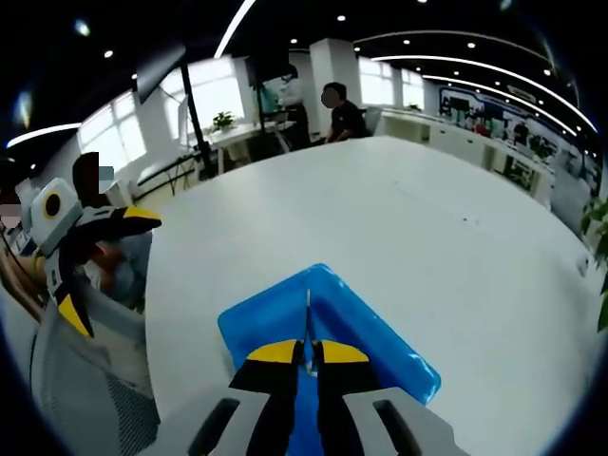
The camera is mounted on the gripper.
What's the depth to point x=164, y=131? Reply in plain English.
=> The distance from the camera to point x=164, y=131 is 262.5 cm.
Of point x=336, y=333 and point x=233, y=98, is the latter farther from the camera?
=> yep
What's farther from the viewpoint: point x=425, y=90 or point x=192, y=213? Reply in plain English.
=> When point x=425, y=90 and point x=192, y=213 are compared by camera distance, the farther is point x=425, y=90.
Give the 3D distance separating point x=233, y=98 and point x=192, y=213. Reply in plain English.
=> Point x=233, y=98 and point x=192, y=213 are 385.6 cm apart.
Tell me the distance from the viewpoint to point x=334, y=360. Reply in plain English.
=> Point x=334, y=360 appears at a camera distance of 7.9 cm.
